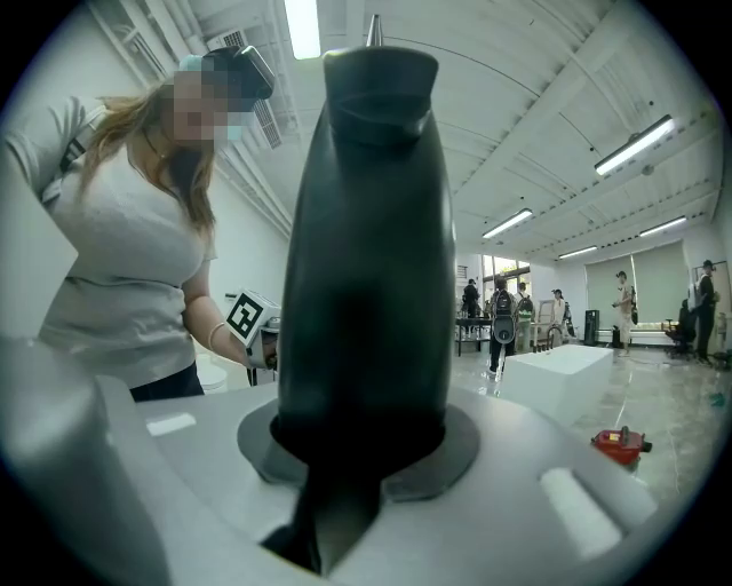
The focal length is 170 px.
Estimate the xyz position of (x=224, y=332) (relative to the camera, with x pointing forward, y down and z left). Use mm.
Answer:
(255, 79, 250)

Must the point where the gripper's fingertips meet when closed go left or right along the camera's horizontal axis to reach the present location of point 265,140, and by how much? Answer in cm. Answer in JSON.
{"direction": "left", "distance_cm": 103.0}

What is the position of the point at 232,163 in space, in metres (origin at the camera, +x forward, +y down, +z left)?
(1.377, -1.386, 1.452)

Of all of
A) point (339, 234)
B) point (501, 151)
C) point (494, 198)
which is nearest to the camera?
point (339, 234)

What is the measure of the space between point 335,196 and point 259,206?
298.6cm

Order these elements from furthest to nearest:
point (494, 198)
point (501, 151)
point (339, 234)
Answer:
point (494, 198)
point (501, 151)
point (339, 234)

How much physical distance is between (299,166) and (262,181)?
52.7cm

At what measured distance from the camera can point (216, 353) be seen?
0.839 ft

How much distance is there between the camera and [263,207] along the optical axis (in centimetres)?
235.0

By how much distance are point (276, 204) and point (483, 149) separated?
108.93 inches

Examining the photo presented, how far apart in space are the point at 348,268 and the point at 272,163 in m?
2.555

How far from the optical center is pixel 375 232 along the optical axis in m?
0.057

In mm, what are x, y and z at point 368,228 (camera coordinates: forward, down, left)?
(57, -21, -2)

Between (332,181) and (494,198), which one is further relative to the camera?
(494,198)

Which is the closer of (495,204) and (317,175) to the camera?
(317,175)

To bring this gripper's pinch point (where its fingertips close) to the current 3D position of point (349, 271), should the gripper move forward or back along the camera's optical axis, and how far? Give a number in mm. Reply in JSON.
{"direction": "back", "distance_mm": 50}

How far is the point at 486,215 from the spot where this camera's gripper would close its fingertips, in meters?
3.544

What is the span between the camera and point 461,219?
9.177 ft

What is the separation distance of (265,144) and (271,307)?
2.231 metres

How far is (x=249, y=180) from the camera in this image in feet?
5.643

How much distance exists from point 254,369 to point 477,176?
8.947ft

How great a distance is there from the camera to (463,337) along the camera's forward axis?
337.1 cm

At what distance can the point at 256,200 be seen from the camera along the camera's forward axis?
7.162 ft

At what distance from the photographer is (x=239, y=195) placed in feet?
6.476

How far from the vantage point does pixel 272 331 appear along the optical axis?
0.224 metres

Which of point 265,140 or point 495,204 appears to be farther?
point 495,204

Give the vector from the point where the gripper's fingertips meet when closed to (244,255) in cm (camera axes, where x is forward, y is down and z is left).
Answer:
(217.6, -54.6, 180.6)
